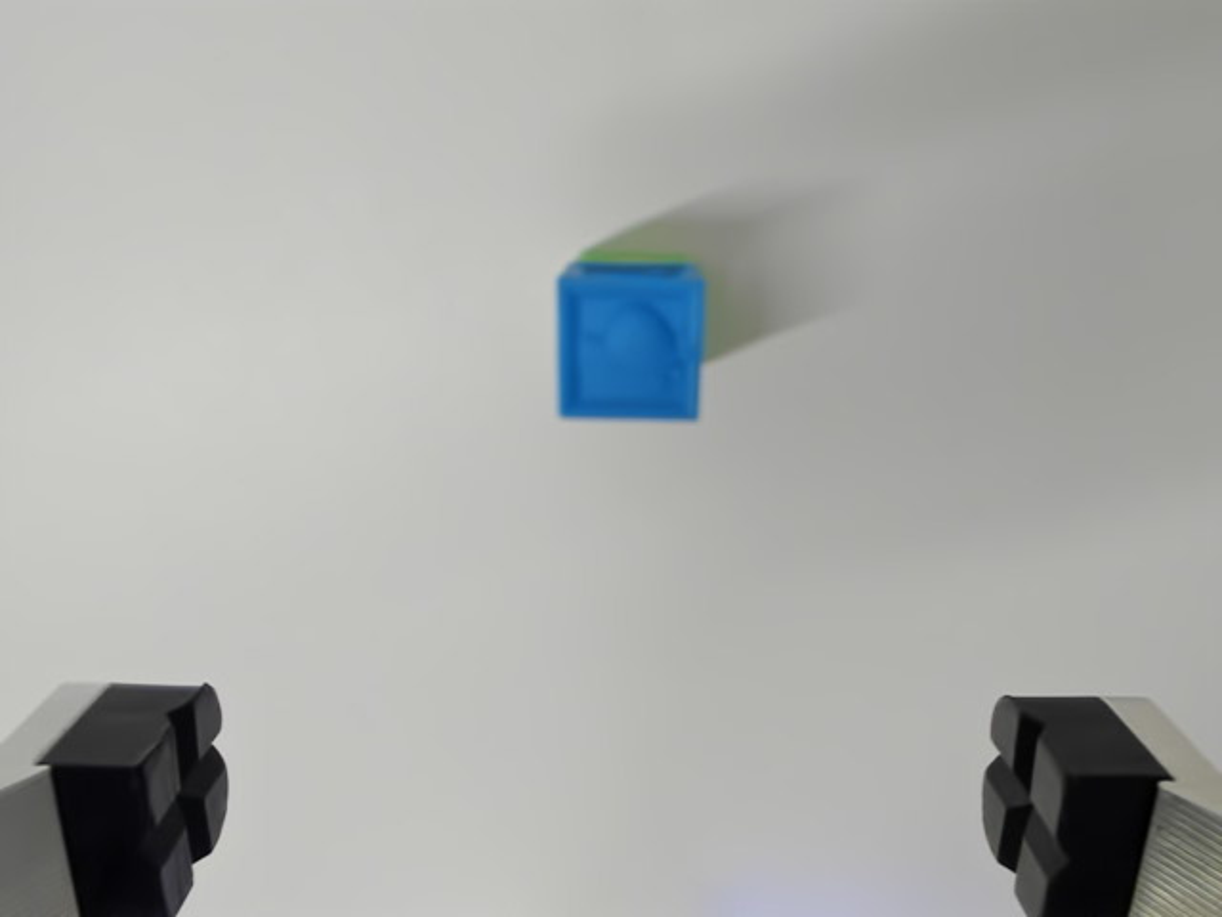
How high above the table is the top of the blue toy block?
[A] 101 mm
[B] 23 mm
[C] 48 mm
[A] 101 mm
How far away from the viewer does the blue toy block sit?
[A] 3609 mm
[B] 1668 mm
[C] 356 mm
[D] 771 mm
[C] 356 mm
